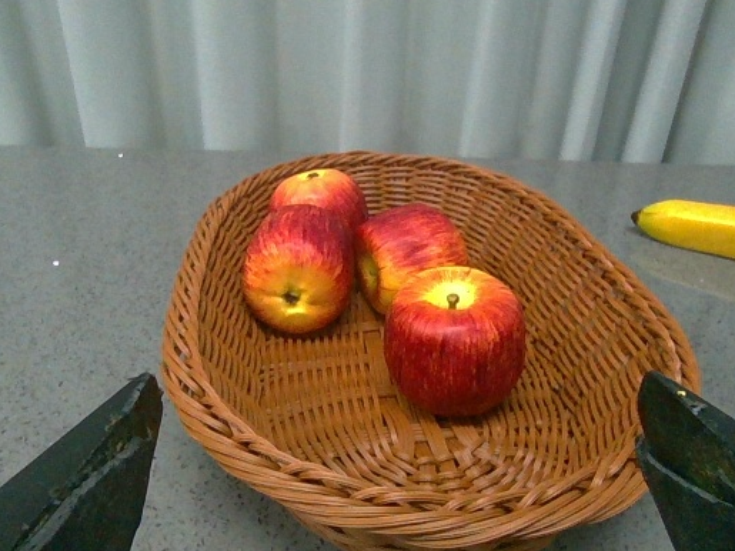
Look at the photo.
Image-frame vertical shift to point the fingers at the basket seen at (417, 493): Down.
side shift to align with the basket: Right 0.016 meters.
forward distance from fingertips along the gripper's pointing direction to the basket: 0.041 meters.
